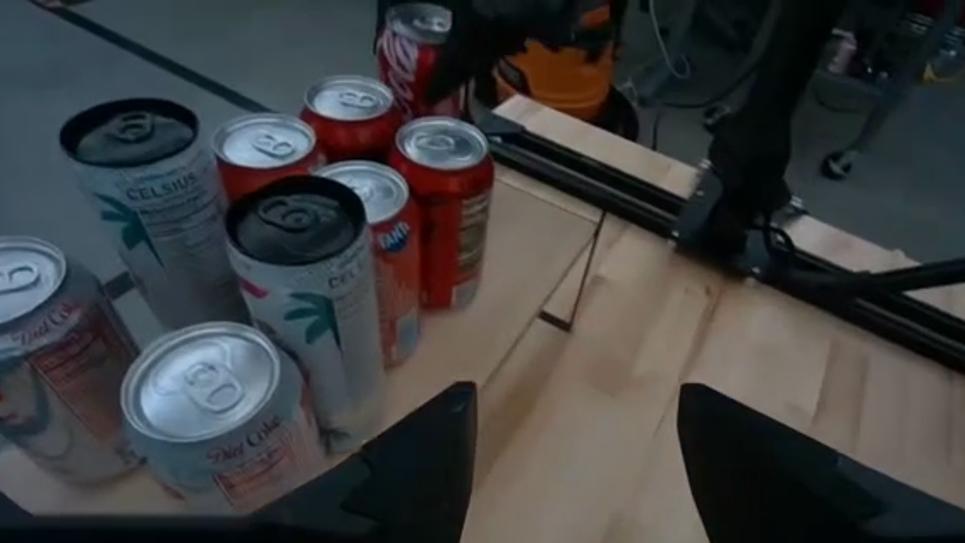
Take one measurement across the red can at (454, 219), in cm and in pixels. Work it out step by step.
Physical span ≈ 12.7 cm
Edge pixels: (431, 118), (473, 297)
Span in the image = sqrt((473 - 431)^2 + (297 - 118)^2) = 184 px
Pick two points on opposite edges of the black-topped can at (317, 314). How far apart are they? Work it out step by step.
Physical span ≈ 4.8 cm
Edge pixels: (262, 328), (375, 300)
Span in the image = sqrt((375 - 262)^2 + (328 - 300)^2) = 116 px
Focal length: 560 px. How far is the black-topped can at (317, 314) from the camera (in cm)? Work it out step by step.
Distance from the camera = focal length * physical span / span in the image = 560 * 4.8 / 116 = 23.2 cm
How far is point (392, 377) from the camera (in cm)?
36.0
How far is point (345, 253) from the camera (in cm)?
22.4
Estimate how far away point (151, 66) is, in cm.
229.6
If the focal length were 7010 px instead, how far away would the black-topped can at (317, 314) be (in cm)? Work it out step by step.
Distance from the camera = focal length * physical span / span in the image = 7010 * 4.8 / 116 = 290.1 cm
